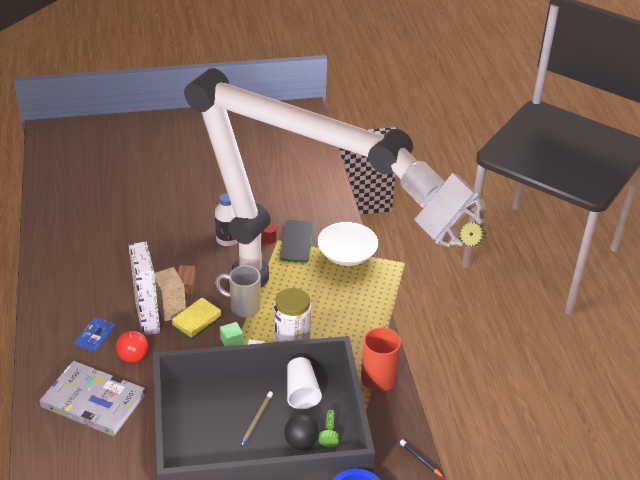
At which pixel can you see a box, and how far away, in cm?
(144, 288), 219.1 cm

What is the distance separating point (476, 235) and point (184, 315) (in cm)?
69.0

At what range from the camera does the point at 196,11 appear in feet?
15.980

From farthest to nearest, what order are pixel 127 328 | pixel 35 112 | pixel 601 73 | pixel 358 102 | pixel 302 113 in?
pixel 358 102 > pixel 601 73 > pixel 35 112 > pixel 127 328 > pixel 302 113

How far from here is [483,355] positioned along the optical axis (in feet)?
10.875

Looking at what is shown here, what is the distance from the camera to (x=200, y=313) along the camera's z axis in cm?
230.1

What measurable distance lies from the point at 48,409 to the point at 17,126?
2.275 meters

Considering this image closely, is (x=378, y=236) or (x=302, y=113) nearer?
(x=302, y=113)

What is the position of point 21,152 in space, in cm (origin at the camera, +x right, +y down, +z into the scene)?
(-113.1, -33.2, 403.3)

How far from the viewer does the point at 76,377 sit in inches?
85.02

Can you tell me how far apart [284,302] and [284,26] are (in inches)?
111.24

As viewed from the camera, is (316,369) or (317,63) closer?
(316,369)

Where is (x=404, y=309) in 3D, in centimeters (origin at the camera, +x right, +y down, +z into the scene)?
(27.4, 22.6, 345.7)

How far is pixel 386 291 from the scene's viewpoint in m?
2.402

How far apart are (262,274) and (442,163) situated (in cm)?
181.4

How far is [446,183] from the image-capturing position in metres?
2.007

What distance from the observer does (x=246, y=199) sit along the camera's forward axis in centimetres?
225.9

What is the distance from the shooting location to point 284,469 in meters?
1.963
